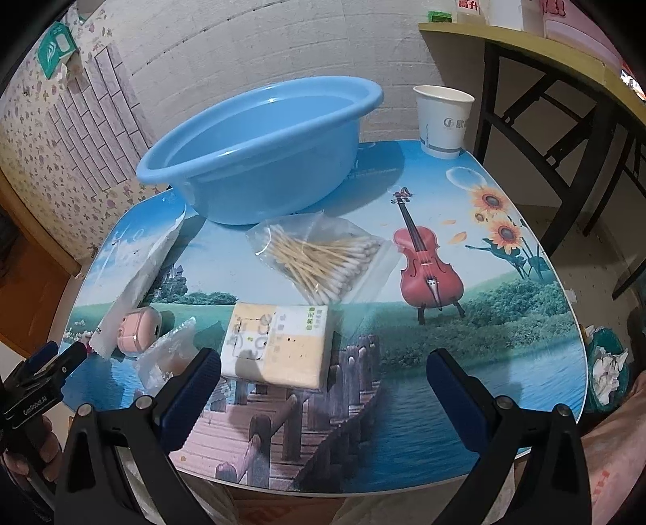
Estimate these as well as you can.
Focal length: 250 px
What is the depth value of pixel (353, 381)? 13.3 cm
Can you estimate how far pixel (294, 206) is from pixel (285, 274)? 6.4 cm
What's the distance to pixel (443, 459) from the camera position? 9.6 cm
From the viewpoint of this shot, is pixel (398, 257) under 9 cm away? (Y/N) N
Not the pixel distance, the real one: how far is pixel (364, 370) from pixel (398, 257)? 8.8 cm
